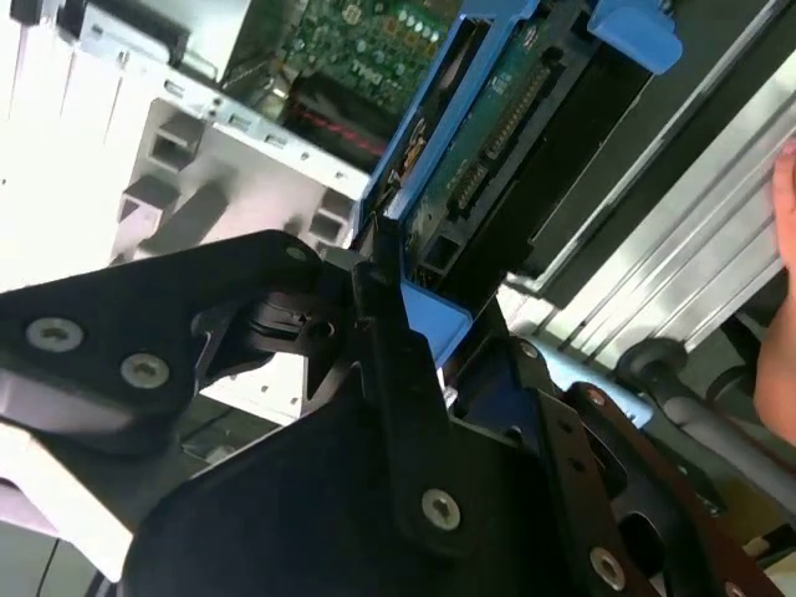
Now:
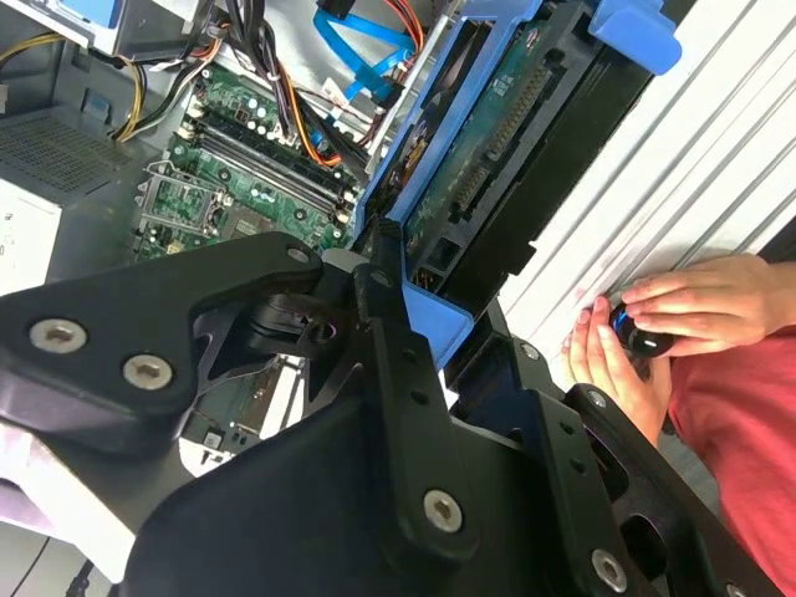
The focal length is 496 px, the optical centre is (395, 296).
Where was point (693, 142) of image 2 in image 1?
out of view
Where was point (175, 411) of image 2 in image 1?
on the gripper
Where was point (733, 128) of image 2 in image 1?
out of view
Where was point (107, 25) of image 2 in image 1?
out of view
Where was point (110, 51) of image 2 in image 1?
out of view
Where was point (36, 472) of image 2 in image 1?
on the gripper
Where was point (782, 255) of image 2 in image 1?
out of view
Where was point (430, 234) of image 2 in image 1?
moved
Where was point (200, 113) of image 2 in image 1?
out of view
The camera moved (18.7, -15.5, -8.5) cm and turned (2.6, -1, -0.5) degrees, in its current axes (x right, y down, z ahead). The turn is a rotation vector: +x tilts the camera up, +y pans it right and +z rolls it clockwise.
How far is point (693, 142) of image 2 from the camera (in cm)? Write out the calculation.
Same point in image 1: out of view, so can't triangulate
Estimated depth ~ 43.9 cm
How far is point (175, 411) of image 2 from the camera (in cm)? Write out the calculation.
Same point in image 1: it moves with the camera, so can't triangulate
Estimated depth ~ 6.5 cm
